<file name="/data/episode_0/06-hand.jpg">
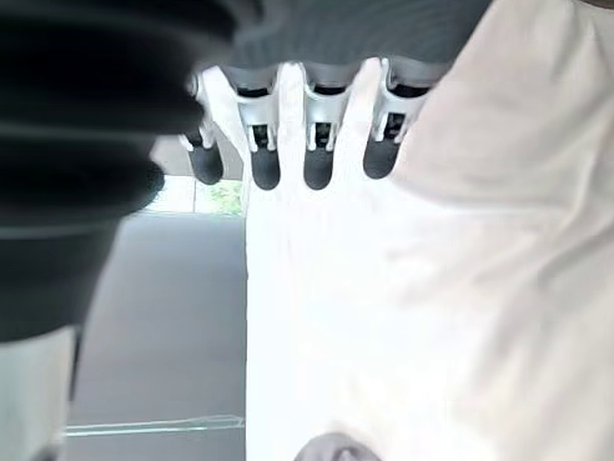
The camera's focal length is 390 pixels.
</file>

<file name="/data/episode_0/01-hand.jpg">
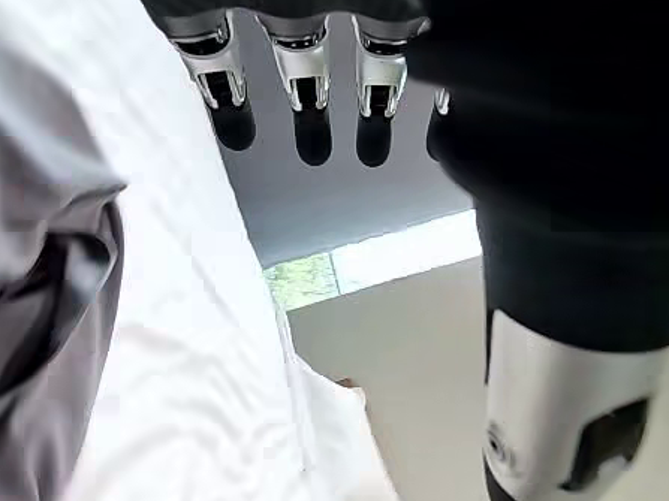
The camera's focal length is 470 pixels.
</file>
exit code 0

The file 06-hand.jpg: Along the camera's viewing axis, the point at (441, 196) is 32.8 cm out.
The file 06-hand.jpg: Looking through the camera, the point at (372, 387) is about 37.1 cm away.
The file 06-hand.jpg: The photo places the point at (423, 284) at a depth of 32.7 cm.
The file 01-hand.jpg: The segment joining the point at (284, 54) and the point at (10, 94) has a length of 15.9 cm.
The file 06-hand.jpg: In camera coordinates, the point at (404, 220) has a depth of 35.3 cm.
